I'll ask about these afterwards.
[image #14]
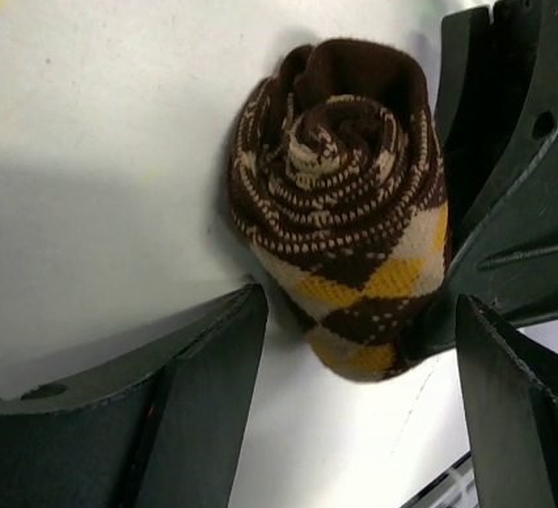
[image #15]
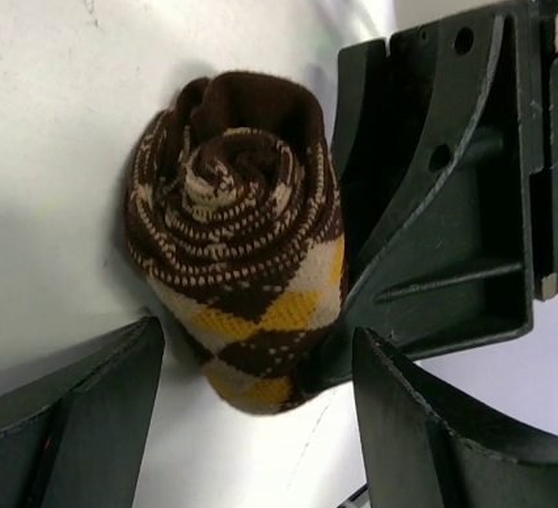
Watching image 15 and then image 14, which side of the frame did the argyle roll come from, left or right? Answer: Left.
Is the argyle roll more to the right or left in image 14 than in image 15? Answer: Right.
